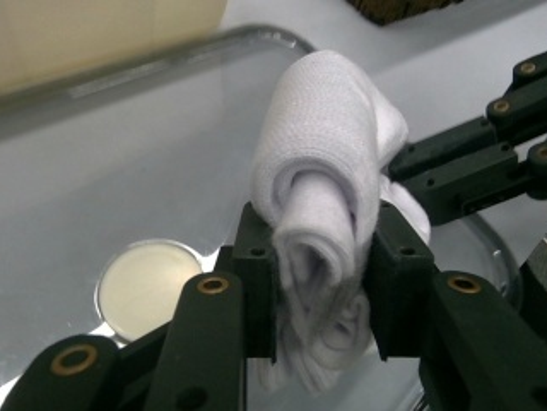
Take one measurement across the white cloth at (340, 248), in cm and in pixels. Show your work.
True span ≈ 7.8 cm
Edges: (335, 53), (344, 366)
Span in the image = √((344 − 335)² + (366 − 53)²) = 313 px
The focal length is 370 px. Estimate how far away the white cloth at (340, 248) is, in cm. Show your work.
Depth = focal length × true span / span in the image = 370 × 7.8 / 313 = 9.2 cm
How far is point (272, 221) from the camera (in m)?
0.09
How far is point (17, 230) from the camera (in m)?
0.13
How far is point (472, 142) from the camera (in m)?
0.14
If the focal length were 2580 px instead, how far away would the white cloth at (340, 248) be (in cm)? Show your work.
Depth = focal length × true span / span in the image = 2580 × 7.8 / 313 = 64.3 cm
